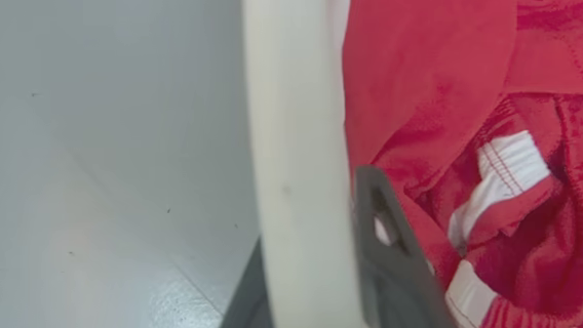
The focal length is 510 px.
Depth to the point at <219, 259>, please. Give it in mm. approx. 239 millimetres
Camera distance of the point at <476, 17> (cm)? approx. 16.5 centimetres
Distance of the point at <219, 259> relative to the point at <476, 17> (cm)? approx. 15.4 centimetres
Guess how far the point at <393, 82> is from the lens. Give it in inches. approx. 6.6 inches
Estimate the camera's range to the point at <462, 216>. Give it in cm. approx. 19.5 centimetres
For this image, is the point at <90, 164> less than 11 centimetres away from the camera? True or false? false
